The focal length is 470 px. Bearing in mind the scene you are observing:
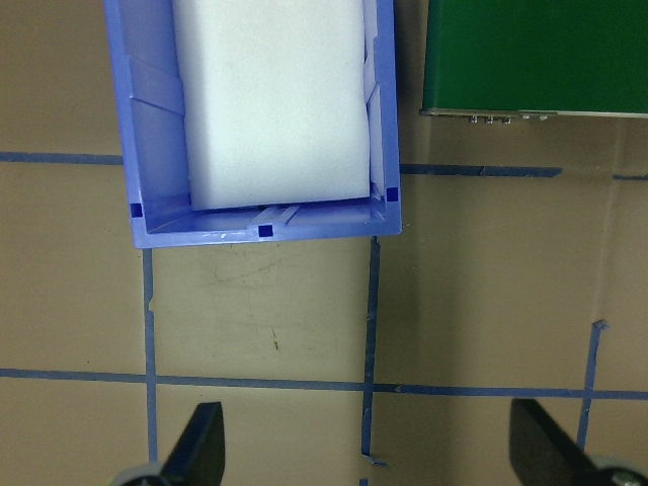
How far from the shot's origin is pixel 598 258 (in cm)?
48.3

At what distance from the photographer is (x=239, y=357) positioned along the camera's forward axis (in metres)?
0.52

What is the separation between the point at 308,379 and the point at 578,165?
358 mm

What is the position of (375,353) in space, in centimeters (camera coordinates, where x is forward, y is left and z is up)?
(51.1, -5.1, -12.0)

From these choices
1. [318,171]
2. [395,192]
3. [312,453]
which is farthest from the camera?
[312,453]

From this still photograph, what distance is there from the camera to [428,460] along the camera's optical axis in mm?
531

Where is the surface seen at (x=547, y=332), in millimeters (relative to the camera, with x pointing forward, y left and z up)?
(499, -233, -95)

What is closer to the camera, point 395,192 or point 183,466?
point 183,466

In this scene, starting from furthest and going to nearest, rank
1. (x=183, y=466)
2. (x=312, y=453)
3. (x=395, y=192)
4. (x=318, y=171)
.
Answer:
(x=312, y=453)
(x=318, y=171)
(x=395, y=192)
(x=183, y=466)

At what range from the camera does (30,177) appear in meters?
0.49

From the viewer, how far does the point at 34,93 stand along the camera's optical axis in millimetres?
473

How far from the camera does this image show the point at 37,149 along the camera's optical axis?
48.3 centimetres

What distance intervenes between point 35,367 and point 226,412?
0.728ft

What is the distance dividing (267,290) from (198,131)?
0.18 m

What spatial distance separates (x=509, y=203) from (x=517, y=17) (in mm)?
174

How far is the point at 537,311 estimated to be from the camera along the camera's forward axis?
495mm

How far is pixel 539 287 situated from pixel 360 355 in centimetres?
20.2

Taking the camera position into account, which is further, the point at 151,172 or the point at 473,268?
the point at 473,268

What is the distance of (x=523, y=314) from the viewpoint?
496 millimetres

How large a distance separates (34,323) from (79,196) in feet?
0.51

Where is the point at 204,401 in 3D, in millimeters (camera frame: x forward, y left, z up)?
(529, 140, -178)

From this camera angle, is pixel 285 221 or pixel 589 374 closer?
pixel 285 221

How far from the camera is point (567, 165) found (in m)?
0.47
